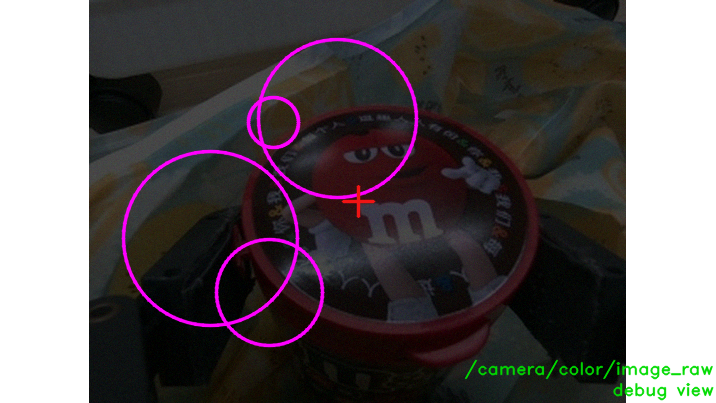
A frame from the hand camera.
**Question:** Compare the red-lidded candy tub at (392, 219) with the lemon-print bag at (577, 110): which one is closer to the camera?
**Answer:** red-lidded candy tub

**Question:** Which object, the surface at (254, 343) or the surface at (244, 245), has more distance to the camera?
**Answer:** surface at (254, 343)

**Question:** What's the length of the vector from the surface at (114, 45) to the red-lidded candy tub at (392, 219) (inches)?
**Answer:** 6.3

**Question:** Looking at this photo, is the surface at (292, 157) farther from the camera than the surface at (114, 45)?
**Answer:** No.

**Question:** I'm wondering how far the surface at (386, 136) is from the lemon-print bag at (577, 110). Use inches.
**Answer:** 4.8

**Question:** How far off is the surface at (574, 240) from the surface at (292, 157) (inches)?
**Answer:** 2.4

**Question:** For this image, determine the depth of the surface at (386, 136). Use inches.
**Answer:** 3.2

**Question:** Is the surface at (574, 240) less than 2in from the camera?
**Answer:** No.

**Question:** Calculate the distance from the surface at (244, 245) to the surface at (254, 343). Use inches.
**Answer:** 2.2

